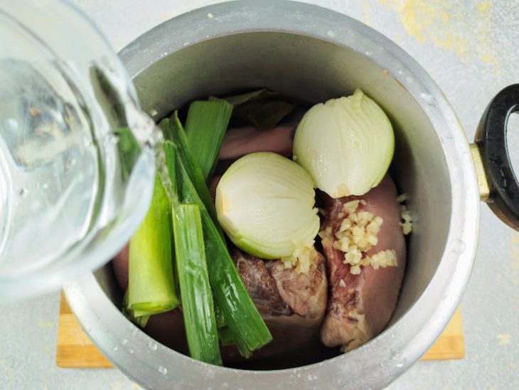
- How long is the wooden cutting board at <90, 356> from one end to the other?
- approximately 31 cm
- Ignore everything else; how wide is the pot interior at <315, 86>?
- approximately 21 cm
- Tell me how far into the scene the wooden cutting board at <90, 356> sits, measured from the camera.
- approximately 65 cm
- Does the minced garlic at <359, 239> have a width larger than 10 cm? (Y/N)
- N
